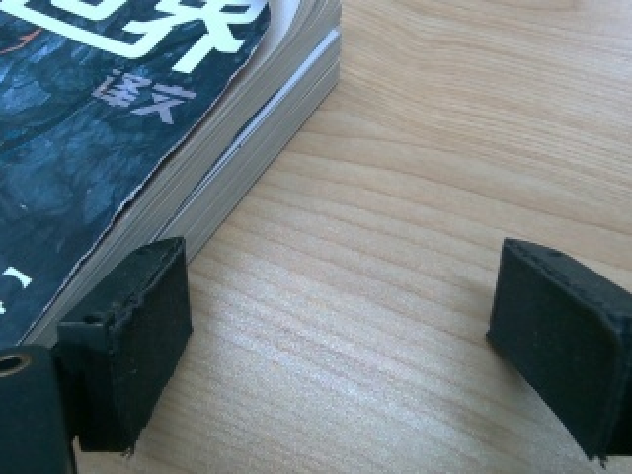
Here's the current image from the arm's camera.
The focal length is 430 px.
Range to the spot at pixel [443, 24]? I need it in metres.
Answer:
Roughly 0.161 m
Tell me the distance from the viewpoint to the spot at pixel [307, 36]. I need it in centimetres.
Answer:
Roughly 11.6 cm
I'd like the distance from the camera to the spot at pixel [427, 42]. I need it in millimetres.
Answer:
Roughly 156 mm
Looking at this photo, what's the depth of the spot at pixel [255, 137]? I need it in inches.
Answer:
Roughly 4.4 in
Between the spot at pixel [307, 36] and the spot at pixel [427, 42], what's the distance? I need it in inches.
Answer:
Roughly 2.4 in
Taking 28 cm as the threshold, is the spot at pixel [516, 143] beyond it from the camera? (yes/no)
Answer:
No
